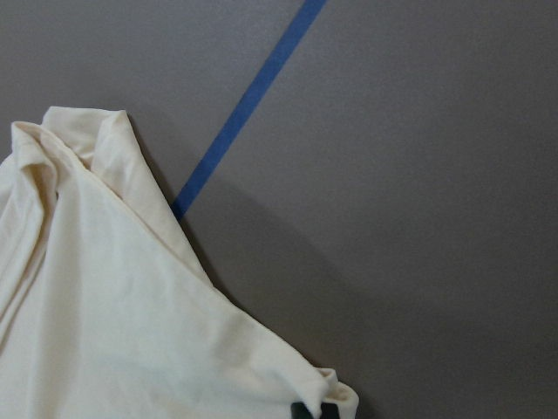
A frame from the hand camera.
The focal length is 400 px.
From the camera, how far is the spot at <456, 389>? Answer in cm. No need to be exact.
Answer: The camera is 16 centimeters from the spot at <456, 389>.
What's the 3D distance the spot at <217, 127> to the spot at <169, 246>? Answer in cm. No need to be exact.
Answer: 7 centimeters
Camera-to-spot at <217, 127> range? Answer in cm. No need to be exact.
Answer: Looks like 21 centimeters.
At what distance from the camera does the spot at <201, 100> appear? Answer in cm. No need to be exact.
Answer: Looks like 22 centimeters.
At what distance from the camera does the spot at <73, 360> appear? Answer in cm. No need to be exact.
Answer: It's 23 centimeters away.
